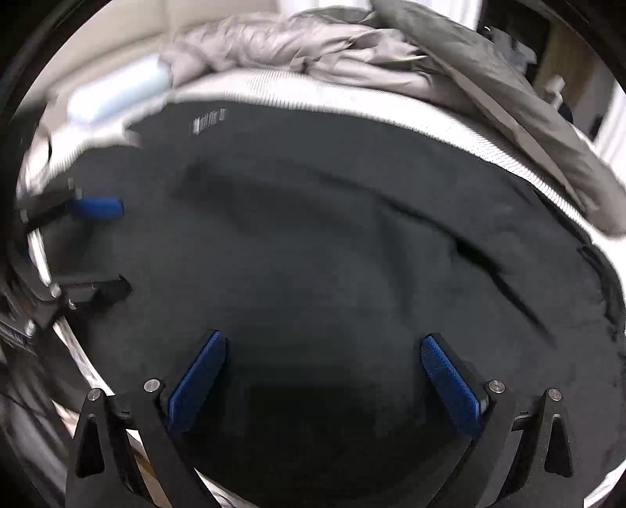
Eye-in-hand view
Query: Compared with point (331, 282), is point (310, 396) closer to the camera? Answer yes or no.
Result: yes
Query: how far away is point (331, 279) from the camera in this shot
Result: 127 mm
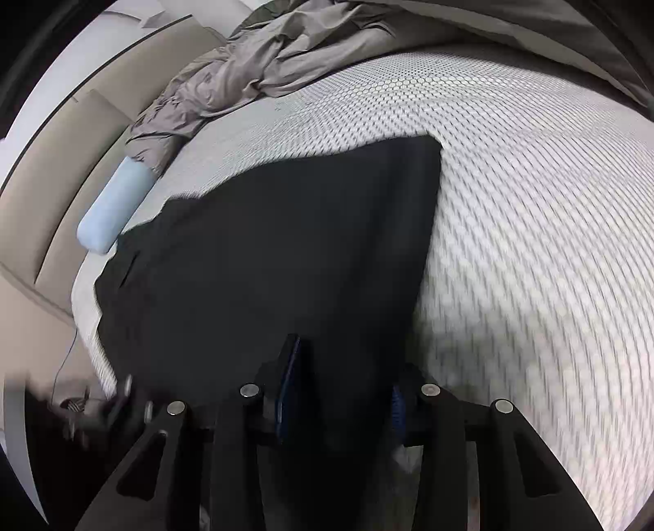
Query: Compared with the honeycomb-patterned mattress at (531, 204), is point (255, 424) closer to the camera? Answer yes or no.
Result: yes
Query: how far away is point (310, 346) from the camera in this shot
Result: 124 mm
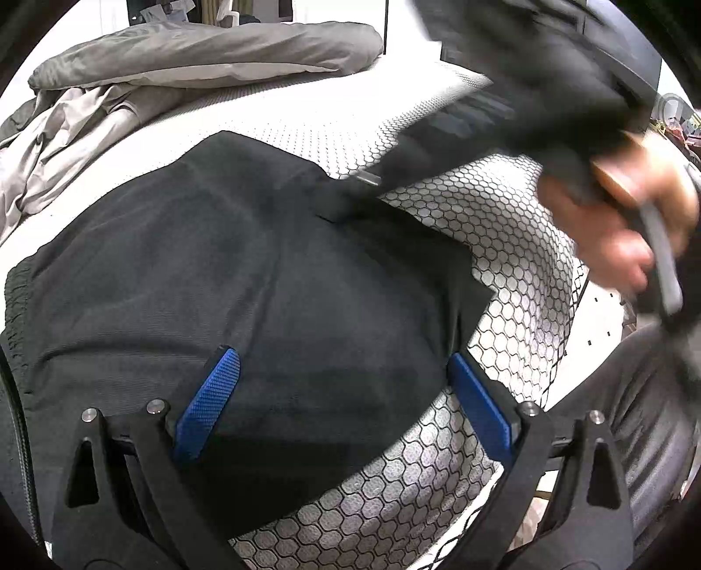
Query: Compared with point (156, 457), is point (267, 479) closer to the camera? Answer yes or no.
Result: no
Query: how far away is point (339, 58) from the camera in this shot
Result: 505 mm
